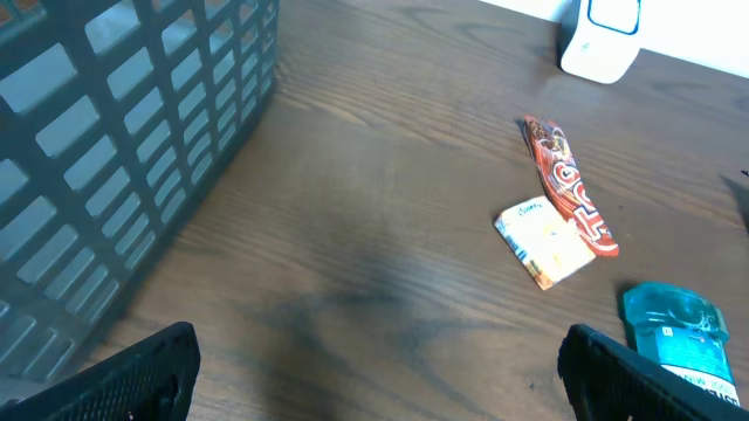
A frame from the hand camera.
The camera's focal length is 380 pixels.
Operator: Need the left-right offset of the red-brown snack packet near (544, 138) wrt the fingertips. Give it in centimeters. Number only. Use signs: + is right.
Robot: 18.2
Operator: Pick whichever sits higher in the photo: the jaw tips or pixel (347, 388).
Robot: The jaw tips.
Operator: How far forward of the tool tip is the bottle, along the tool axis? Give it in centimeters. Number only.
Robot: 16.7
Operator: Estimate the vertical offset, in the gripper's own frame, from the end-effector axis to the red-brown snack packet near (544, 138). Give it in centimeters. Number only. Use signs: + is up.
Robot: -3.8
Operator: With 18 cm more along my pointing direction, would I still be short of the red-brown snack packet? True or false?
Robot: True.
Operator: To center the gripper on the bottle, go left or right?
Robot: right
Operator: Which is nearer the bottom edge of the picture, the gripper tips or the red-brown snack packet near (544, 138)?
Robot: The gripper tips.
